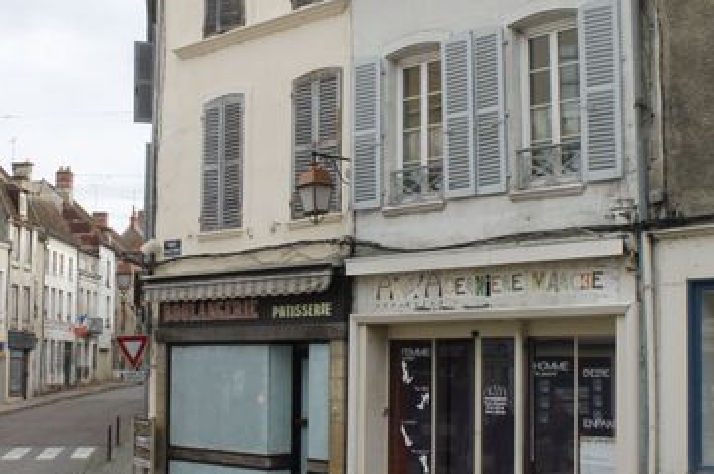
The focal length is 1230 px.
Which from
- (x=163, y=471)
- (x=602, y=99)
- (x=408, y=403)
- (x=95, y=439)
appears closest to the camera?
(x=602, y=99)

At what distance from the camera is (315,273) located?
14876 millimetres

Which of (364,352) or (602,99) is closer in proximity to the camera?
(602,99)

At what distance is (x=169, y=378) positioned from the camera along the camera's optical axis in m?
17.7

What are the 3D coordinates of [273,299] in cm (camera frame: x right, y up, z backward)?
(-108, -81, -1581)

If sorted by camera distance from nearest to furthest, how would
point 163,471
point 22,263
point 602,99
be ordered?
1. point 602,99
2. point 163,471
3. point 22,263

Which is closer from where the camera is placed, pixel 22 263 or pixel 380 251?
pixel 380 251

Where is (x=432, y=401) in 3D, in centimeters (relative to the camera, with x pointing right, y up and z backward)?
(87, -192, -1426)

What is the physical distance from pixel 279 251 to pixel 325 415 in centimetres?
226

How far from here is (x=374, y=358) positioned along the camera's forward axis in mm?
14691

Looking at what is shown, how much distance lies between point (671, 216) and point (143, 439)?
9.06m

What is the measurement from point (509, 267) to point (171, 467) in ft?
22.7

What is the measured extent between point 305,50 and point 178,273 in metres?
3.83

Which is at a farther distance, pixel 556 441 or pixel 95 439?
pixel 95 439

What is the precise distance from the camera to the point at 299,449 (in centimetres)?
1585

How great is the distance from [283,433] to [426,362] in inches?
101

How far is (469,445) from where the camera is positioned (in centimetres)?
1374

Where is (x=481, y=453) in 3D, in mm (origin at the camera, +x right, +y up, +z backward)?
(1379, -2401, -13565)

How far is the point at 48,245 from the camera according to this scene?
6320 centimetres

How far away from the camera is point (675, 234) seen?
11.5 metres

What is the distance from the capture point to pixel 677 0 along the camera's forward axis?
11.7 m

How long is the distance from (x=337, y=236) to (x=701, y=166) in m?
5.04

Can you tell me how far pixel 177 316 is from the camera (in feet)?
57.1
